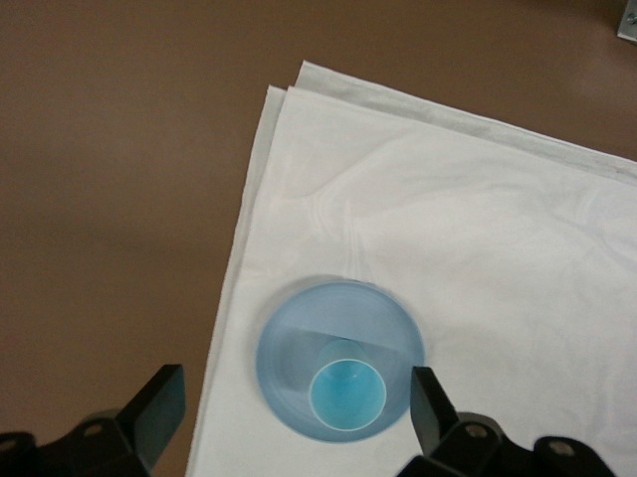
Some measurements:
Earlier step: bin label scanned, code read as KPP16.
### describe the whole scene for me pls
A light blue cup sits on a blue plate, which rests on a white cloth or sheet. The cloth lies on a plain brown surface. Two dark gripper fingers reach in from the bottom of the view.

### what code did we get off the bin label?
KPP16

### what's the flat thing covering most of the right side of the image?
It's a white cloth or sheet with another layer showing at its edges.

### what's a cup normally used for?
It's normally used for holding drinks.

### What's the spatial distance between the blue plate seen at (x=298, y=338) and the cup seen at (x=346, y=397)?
8.7 centimetres

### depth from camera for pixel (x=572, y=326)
47.0 centimetres

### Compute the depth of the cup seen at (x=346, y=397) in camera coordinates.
43.1 centimetres

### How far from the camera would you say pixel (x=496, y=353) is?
47.2 centimetres

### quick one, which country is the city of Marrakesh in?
Morocco

